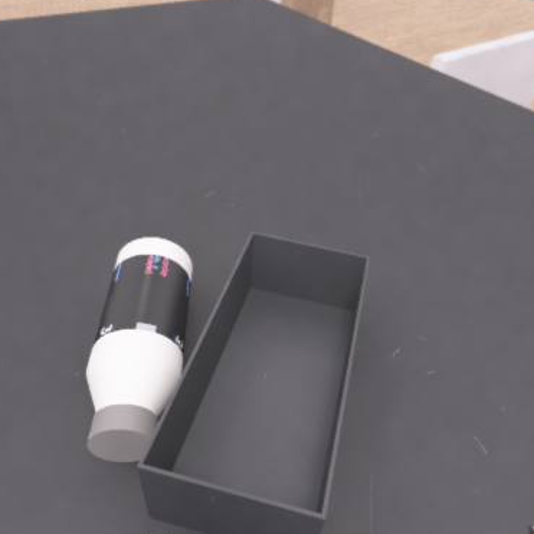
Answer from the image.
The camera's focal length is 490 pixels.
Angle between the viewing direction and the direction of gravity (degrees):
48
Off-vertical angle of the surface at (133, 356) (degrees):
67
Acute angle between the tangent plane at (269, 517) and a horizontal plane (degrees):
90
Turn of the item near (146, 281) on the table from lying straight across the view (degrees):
87
